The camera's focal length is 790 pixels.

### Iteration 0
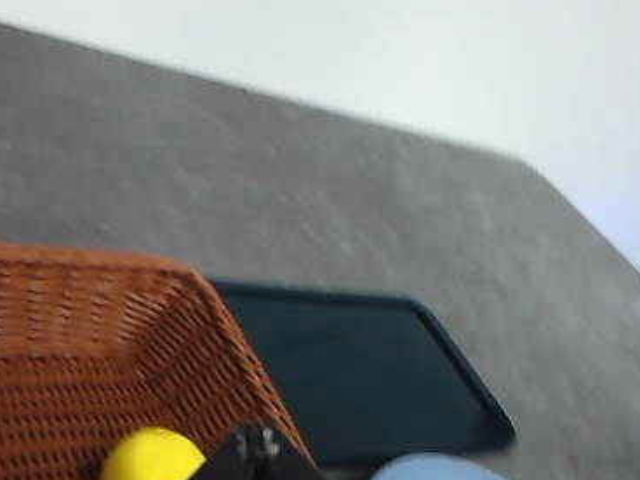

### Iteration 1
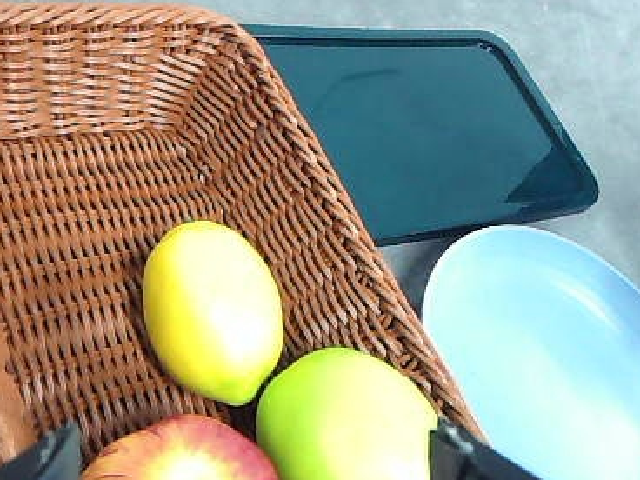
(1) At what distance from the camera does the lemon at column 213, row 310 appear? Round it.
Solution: 12 inches
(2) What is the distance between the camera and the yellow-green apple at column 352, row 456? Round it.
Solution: 11 inches
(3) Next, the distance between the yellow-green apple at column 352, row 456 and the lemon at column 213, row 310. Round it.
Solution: 3 inches
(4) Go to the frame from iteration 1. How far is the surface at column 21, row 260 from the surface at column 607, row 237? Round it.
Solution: 16 inches
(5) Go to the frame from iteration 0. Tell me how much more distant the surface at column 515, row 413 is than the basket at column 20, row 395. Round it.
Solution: 11 inches
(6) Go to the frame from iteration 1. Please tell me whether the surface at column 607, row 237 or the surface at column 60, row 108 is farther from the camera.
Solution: the surface at column 607, row 237
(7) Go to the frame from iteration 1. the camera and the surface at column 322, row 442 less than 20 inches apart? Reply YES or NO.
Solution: YES
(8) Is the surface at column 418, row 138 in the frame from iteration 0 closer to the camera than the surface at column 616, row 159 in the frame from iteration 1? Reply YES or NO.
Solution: NO
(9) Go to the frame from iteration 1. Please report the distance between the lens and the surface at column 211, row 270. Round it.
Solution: 12 inches
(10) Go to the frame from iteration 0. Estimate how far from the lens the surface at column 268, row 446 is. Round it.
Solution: 5 inches
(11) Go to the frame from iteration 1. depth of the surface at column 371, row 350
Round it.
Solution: 14 inches
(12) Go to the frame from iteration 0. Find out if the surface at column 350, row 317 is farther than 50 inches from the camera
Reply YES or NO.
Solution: NO
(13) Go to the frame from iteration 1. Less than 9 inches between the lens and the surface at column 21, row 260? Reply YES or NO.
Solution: NO
